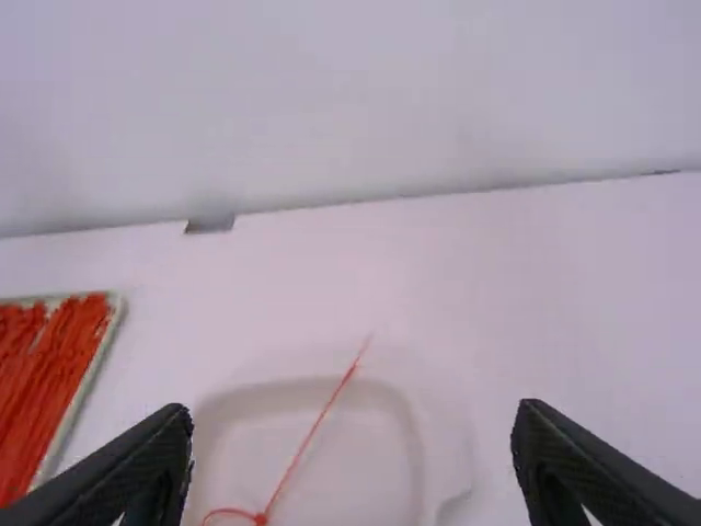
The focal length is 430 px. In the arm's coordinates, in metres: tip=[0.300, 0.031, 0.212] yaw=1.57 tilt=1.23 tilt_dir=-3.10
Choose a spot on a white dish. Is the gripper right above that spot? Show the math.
White dish: pixel (372, 466)
Where the gripper would land: below the image
Offset right in the image: about -0.020 m
Offset up in the image: about 0.077 m
Image right, in the arm's axes = (cos(yaw), sin(yaw)) = (cos(1.57), sin(1.57)) = (0.001, 1.000)
Image up, in the arm's axes = (-sin(yaw), cos(yaw)) = (-1.000, 0.001)
Move = offset right * image right + offset up * image up = -0.020 * (0.001, 1.000) + 0.077 * (-1.000, 0.001) = (-0.077, -0.020) m
Goal = tip + move = (0.300, 0.031) + (-0.077, -0.020) = (0.223, 0.011) m
Length of the move = sqrt((-0.077)^2 + (-0.020)^2) = 0.080 m
Lined up (within 0.02 m)? 0.080 >= 0.02, so no
